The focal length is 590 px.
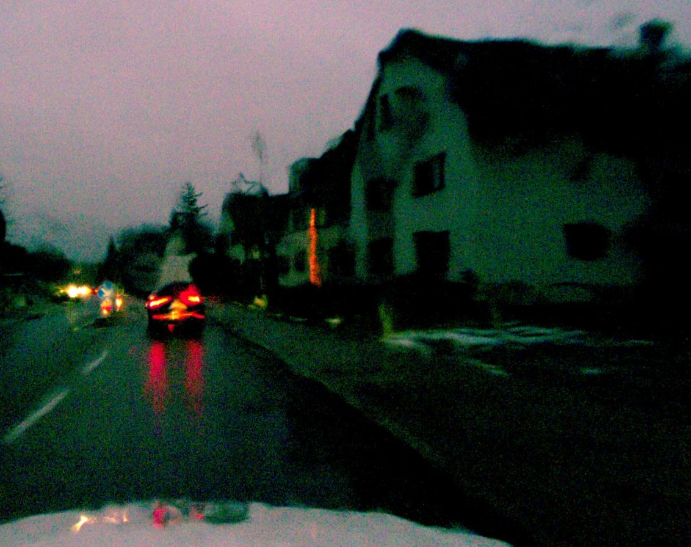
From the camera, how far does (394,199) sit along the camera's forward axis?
86.4 ft

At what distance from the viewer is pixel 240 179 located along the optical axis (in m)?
28.0

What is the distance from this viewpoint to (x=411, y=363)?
34.1 feet

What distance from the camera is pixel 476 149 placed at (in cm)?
2105

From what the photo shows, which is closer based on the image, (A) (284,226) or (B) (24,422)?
(B) (24,422)

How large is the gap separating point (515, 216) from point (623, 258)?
4.17 metres

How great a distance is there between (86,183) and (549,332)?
16.5m

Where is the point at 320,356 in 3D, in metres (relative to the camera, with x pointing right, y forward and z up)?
(-0.53, 11.60, -1.58)

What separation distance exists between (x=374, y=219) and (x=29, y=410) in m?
22.7

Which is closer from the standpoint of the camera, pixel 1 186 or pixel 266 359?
pixel 266 359

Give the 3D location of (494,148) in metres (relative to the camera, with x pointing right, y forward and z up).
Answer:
(4.61, 21.18, 4.02)

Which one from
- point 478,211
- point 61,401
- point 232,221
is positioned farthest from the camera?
point 232,221

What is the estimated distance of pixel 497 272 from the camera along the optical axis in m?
21.1

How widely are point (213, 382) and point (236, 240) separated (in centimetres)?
5025

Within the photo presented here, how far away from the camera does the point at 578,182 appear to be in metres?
22.3

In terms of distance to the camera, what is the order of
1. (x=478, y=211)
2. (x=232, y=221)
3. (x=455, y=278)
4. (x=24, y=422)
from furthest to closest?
(x=232, y=221) > (x=455, y=278) > (x=478, y=211) > (x=24, y=422)

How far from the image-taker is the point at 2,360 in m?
10.7

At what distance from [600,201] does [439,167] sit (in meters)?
5.26

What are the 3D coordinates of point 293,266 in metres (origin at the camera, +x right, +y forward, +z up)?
(-3.68, 40.66, 0.47)

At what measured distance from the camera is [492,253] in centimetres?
2107

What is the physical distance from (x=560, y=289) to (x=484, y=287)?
277 cm

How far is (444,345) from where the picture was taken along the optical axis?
41.8 ft

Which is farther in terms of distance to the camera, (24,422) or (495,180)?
(495,180)
